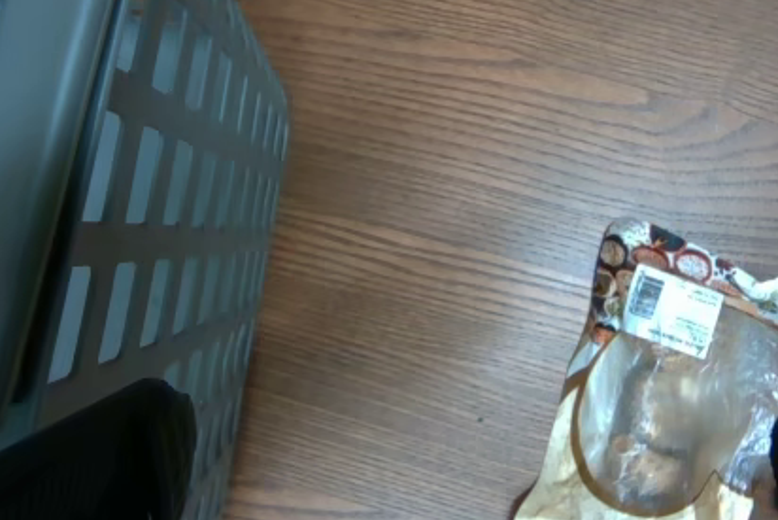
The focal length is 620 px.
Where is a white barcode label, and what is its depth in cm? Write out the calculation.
Location: (671, 312)
Endpoints: (627, 295), (714, 326)
Span in the image = √((714 - 627)² + (326 - 295)²) = 92 px
Actual span ≈ 4.9 cm
Depth = focal length × actual span / span in the image = 620 × 4.9 / 92 = 33.0 cm
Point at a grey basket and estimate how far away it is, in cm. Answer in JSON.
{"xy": [80, 101], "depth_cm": 11.0}
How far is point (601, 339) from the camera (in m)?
0.37
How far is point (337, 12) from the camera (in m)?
0.38
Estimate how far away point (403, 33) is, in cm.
38.3
